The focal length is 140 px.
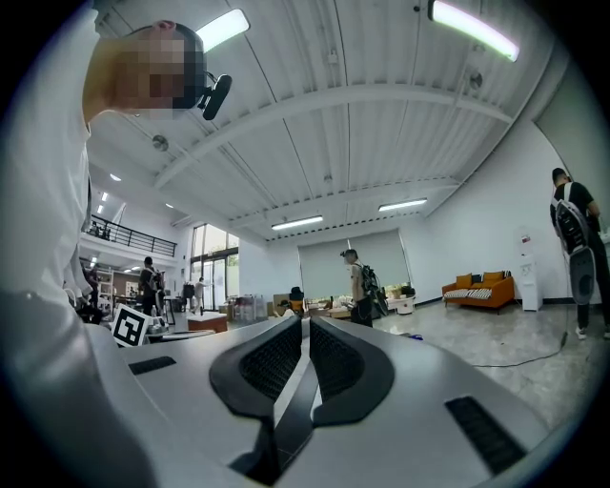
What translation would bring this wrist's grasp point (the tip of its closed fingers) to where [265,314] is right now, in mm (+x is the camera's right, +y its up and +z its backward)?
(-1354, -2275, -4374)

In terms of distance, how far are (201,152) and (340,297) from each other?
4738mm

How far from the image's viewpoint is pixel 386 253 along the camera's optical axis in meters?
4.30

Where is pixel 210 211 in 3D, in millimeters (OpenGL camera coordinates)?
(-2061, 731, -2725)

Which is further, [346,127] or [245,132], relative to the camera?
[346,127]

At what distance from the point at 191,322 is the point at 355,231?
4.79m

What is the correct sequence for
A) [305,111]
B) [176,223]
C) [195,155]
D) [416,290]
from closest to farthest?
1. [305,111]
2. [195,155]
3. [416,290]
4. [176,223]

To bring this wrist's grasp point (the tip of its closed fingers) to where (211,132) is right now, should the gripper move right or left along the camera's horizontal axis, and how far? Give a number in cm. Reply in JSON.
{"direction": "left", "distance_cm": 109.7}

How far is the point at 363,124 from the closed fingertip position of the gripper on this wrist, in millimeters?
2128

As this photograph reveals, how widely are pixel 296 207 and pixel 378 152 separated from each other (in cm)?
187.0

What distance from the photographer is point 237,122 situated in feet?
3.80

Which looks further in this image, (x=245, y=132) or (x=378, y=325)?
(x=378, y=325)

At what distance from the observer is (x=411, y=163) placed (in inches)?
79.62

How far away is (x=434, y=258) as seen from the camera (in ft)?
11.79

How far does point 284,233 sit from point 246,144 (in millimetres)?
3251

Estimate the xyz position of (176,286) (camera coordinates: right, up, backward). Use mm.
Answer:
(-6207, -1994, -5406)

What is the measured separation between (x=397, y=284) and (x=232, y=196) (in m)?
5.03

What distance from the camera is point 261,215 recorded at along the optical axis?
3137 mm

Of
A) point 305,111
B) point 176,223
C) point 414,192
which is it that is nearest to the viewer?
point 305,111

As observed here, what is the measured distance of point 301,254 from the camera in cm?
496.0

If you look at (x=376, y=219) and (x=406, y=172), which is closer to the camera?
(x=406, y=172)

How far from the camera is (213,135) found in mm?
1218

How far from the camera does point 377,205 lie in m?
3.48

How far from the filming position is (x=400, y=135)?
59.32 inches

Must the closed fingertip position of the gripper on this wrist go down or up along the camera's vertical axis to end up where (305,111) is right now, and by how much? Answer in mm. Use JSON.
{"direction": "up", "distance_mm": 1348}

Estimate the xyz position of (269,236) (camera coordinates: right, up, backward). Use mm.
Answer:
(-1248, 277, -4804)

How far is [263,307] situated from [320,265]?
7.838 feet
